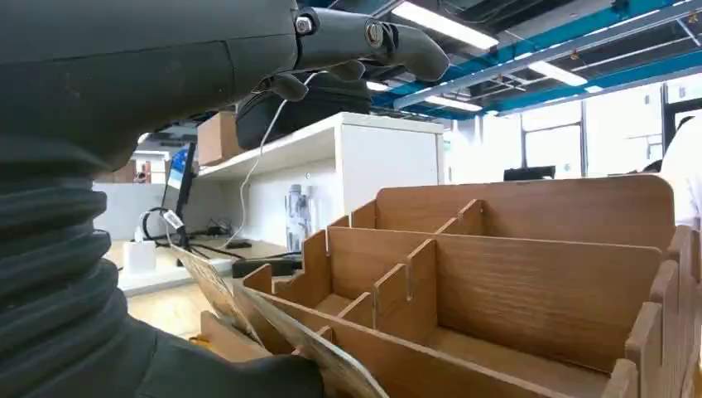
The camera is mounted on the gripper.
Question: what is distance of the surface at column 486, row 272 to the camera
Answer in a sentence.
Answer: The distance between the lens and the surface at column 486, row 272 is 0.179 m.

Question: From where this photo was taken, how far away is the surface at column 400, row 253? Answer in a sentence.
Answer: The surface at column 400, row 253 appears at a camera distance of 0.222 m.

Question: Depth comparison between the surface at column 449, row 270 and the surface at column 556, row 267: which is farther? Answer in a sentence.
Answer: Comparing the surface at column 449, row 270 with the surface at column 556, row 267, the object at greater depth is the surface at column 449, row 270.

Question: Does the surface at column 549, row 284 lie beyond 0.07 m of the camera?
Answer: yes

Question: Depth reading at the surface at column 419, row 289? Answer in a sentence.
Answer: The surface at column 419, row 289 has a depth from the camera of 0.191 m.

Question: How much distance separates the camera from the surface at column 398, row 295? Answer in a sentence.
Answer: In camera coordinates, the surface at column 398, row 295 has a depth of 0.181 m.

